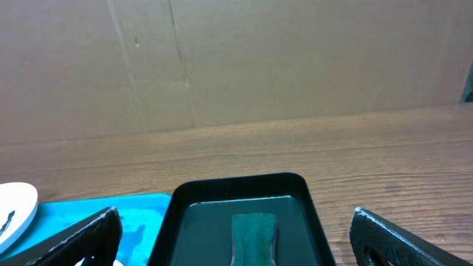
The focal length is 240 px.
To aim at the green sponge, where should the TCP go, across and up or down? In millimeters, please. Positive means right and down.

(+22, +149)

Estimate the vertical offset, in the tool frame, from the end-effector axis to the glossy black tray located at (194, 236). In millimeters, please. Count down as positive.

+182

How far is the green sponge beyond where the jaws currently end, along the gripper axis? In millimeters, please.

140

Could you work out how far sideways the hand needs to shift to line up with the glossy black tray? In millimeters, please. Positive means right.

-53

